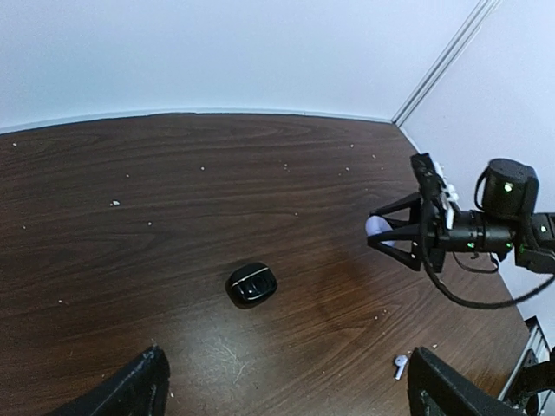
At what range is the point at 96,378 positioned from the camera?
214 millimetres

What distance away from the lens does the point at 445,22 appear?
1.819ft

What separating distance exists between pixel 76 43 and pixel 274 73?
0.360 m

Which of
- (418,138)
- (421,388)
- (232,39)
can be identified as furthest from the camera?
(418,138)

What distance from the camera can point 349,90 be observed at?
65.1 cm

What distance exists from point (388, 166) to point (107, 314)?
1.956 feet

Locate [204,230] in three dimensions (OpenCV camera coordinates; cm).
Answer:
(-10.3, 1.8, 35.8)

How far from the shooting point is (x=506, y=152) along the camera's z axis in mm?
584

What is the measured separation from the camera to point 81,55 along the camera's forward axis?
12.30 inches

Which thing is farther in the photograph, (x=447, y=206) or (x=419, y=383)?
(x=447, y=206)

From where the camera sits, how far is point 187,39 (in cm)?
38.4

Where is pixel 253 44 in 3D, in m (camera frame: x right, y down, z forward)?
(-0.055, -0.298, 0.446)

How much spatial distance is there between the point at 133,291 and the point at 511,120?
2.780 ft

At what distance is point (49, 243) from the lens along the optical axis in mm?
263

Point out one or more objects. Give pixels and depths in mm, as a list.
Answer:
- lavender charging case [376, 225]: 383 mm

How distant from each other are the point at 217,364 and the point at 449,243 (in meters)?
0.301

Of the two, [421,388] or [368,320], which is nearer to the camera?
[421,388]

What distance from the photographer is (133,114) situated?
42.8cm
